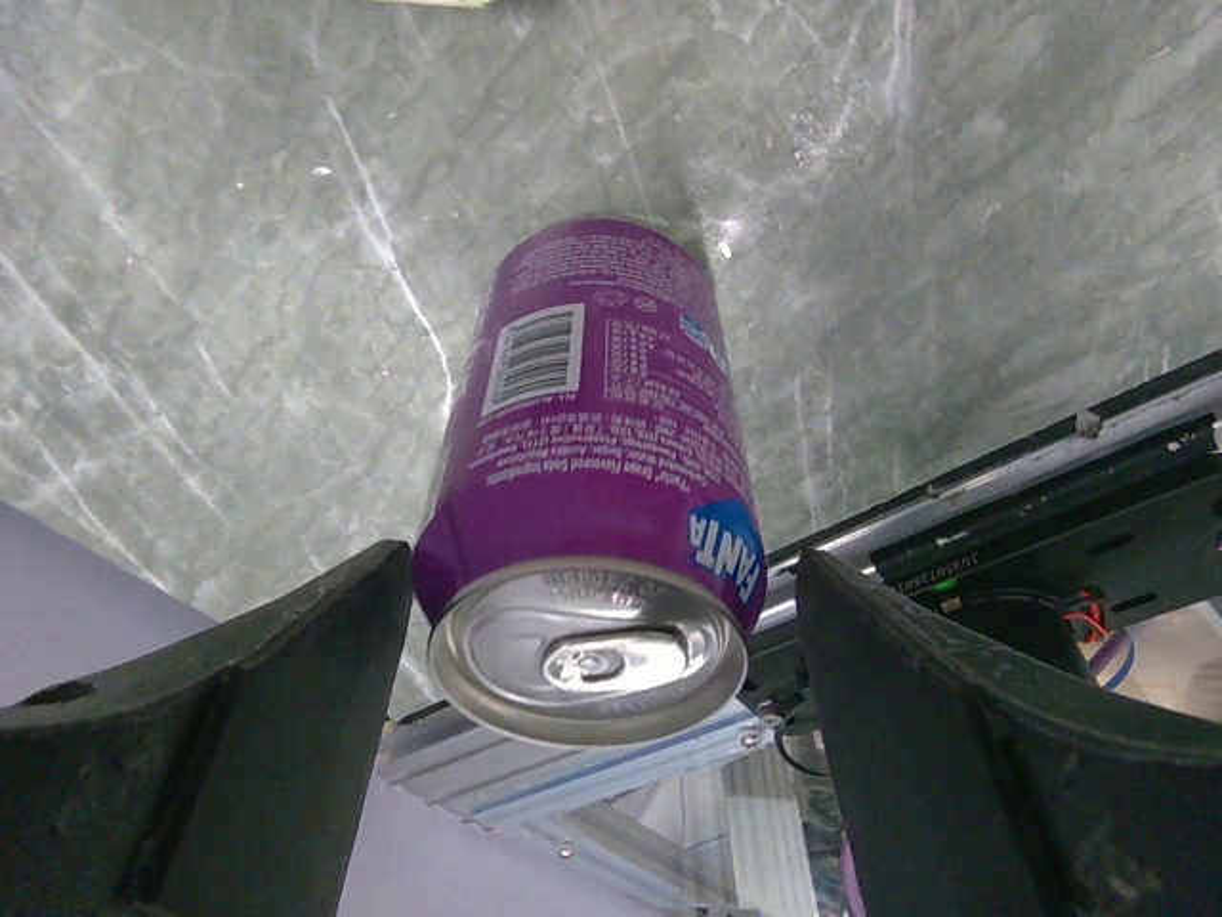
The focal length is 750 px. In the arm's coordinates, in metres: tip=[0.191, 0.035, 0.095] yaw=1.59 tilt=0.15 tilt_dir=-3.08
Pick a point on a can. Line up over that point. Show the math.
Can: pixel (592, 574)
Going straight down, the gripper lands at: (615, 557)
Offset right in the image ≈ -0.003 m
Offset up in the image ≈ 0.026 m, after correcting for the viewing angle (in raw pixels, the point is below the landing spot)
Image right, in the arm's axes = (cos(yaw), sin(yaw)) = (cos(1.59), sin(1.59)) = (-0.019, 1.000)
Image up, in the arm's axes = (-sin(yaw), cos(yaw)) = (-1.000, -0.019)
Move = offset right · image right + offset up · image up = -0.003 · (-0.019, 1.000) + 0.026 · (-1.000, -0.019) = (-0.026, -0.003) m
Goal = tip + move = (0.191, 0.035) + (-0.026, -0.003) = (0.165, 0.032) m
Distance to move = √((-0.026)² + (-0.003)²) = 0.026 m
Lined up to begin with (within 0.02 m)? 0.026 ≥ 0.02, so no
